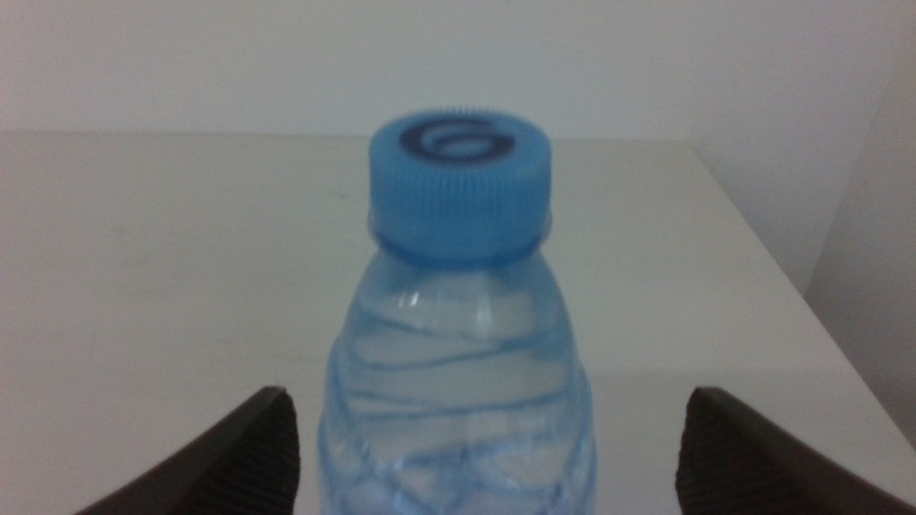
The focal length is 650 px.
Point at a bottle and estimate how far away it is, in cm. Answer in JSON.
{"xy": [513, 458], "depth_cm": 25.3}
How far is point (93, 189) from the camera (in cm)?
43.2
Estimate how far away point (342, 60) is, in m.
0.477
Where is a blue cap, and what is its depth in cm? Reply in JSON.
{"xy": [437, 228], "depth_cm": 40.1}
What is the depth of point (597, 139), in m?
0.519
